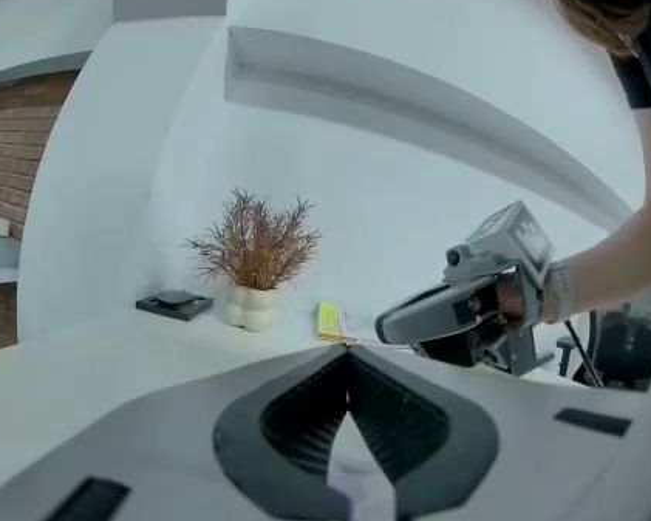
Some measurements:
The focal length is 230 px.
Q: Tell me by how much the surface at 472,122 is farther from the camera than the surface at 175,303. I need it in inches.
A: The range offset of the surface at 472,122 beyond the surface at 175,303 is 8.8 in.
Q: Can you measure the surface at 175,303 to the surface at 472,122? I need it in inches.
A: The distance from the surface at 175,303 to the surface at 472,122 is 39.9 in.
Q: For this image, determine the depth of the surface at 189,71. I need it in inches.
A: The camera is separated from the surface at 189,71 by 15.0 in.
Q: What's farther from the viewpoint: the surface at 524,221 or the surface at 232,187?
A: Of the pair the surface at 524,221 and the surface at 232,187, the one farther out is the surface at 232,187.
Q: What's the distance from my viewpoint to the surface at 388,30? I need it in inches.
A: Looking through the camera, the surface at 388,30 is about 18.5 in away.
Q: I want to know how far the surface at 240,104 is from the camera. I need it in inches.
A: The estimated depth of the surface at 240,104 from the camera is 23.4 in.
